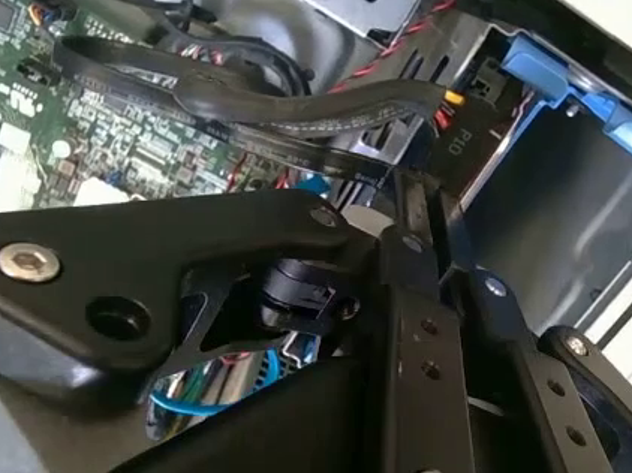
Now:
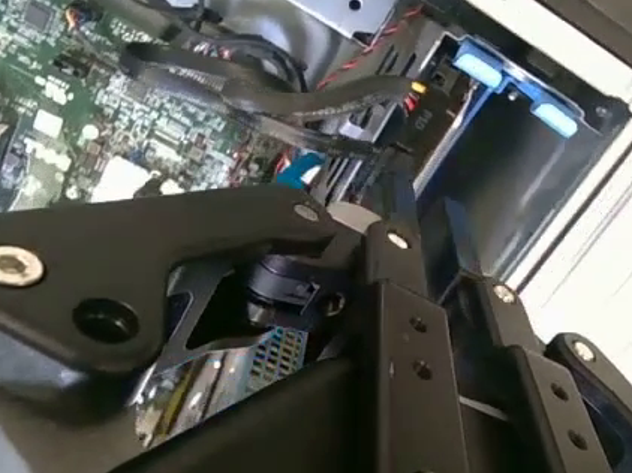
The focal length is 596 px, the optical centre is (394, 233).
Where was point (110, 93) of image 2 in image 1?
[85, 104]
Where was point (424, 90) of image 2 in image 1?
[461, 102]
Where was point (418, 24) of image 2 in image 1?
[450, 21]
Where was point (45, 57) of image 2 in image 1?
[9, 62]
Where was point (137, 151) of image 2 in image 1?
[116, 172]
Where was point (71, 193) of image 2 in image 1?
hidden
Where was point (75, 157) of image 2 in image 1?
[46, 178]
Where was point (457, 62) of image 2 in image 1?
[508, 64]
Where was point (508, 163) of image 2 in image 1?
[557, 193]
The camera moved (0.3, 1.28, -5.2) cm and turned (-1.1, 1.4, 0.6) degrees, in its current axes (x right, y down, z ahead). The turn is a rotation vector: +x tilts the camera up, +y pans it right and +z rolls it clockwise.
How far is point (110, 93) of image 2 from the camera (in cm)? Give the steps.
Same point in image 1: (85, 104)
Lens distortion: small
Corrected for the turn = (85, 104) rotated by (1.1, -1.4, -0.6) degrees = (63, 94)
Shift in x = 63 - 110 = -47 px
Pixels from centre = 63 - 394 = -331 px
Depth = (focal length * move right - pixels from centre * move ahead) / shift = (596 * 0.3 - (-331) * (-5.2)) / (-47) = (178.8 - 1721.2) / (-47) = -1542.4 / (-47) = 32.8 cm
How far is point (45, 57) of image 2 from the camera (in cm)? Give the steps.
Same point in image 1: (9, 62)
Lens distortion: too large to triangulate
Depth ≈ 32.0 cm
